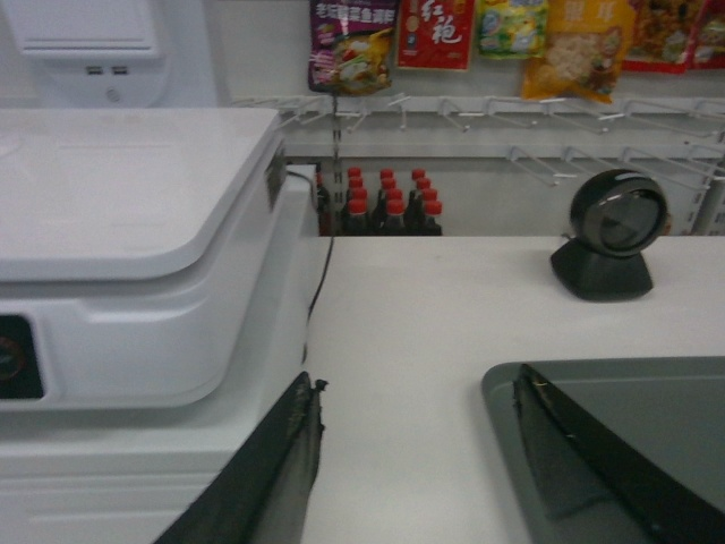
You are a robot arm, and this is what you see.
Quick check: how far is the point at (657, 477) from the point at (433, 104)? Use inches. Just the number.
40.8
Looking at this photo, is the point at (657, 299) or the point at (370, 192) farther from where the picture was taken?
point at (370, 192)
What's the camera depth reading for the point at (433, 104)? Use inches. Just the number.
39.8
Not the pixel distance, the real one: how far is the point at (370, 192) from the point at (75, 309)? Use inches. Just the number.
36.2
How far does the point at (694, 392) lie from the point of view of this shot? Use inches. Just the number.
14.8
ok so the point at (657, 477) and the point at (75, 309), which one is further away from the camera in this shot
point at (75, 309)
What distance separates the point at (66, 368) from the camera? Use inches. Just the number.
7.0
